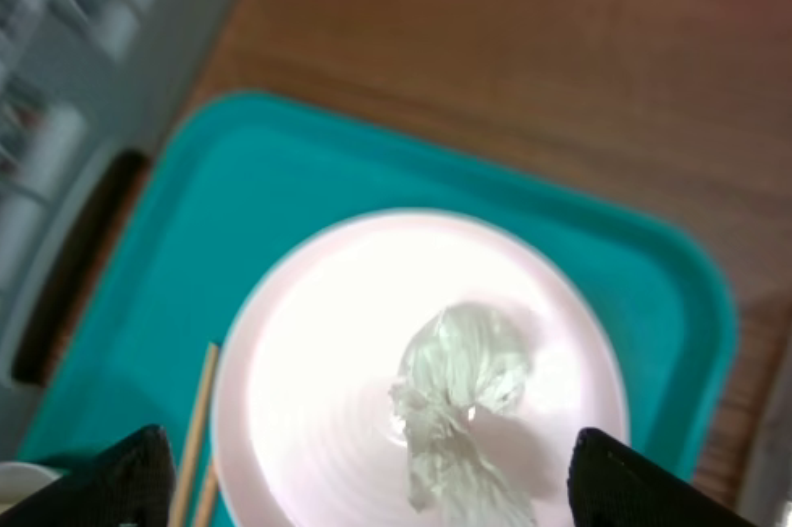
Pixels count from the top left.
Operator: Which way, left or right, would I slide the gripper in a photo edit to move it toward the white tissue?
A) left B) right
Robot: B) right
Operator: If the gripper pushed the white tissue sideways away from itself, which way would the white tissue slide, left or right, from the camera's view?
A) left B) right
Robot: B) right
